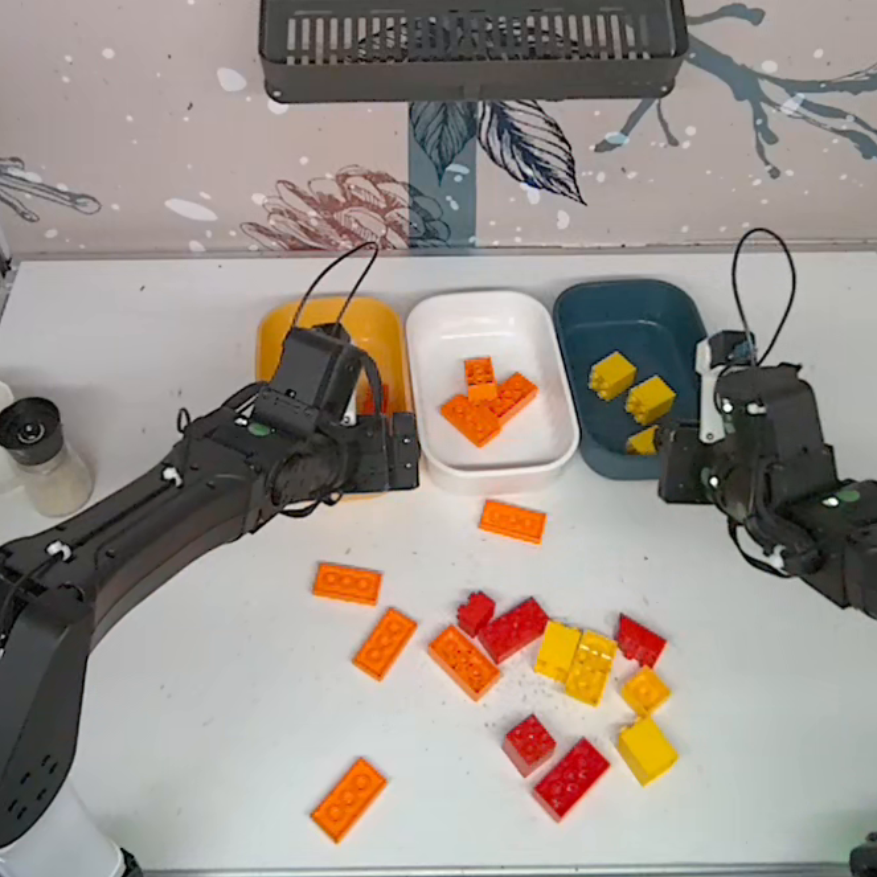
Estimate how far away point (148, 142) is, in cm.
115.5
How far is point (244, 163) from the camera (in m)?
1.179
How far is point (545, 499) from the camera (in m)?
1.008
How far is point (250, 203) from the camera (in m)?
1.225
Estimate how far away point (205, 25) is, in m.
1.029
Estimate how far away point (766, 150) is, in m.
1.173
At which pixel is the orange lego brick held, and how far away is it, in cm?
(488, 400), 105.4 cm
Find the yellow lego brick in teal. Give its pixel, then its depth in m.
(617, 372), 1.075 m
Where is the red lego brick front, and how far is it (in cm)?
(566, 786), 81.6 cm
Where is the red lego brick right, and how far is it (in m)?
(640, 644), 0.882 m
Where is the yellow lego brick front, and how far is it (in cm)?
(646, 749), 83.0 cm
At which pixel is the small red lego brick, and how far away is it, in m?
(528, 744), 0.811 m
